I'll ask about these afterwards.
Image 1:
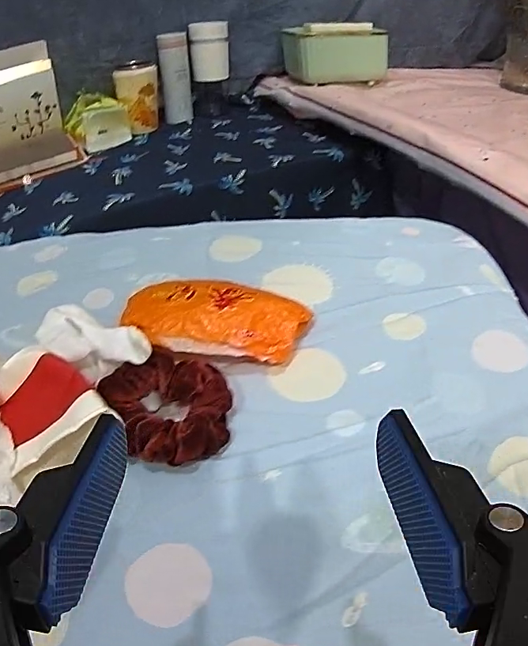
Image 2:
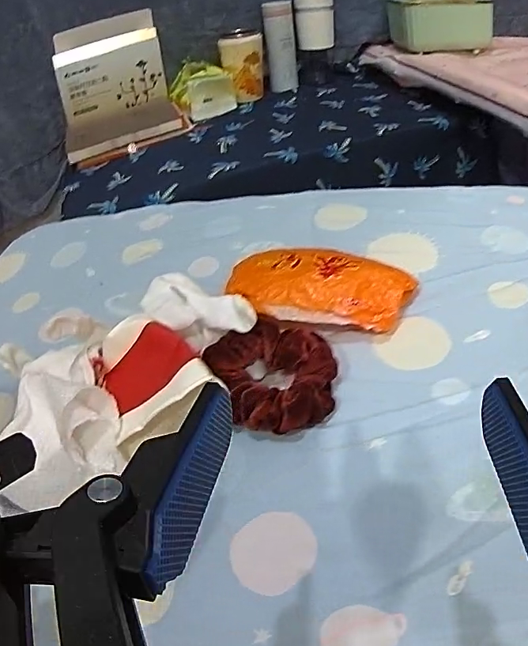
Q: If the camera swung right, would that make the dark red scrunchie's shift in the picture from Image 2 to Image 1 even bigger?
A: Yes.
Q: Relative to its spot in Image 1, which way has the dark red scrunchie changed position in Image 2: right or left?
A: Right.
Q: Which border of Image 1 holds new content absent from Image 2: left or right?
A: Right.
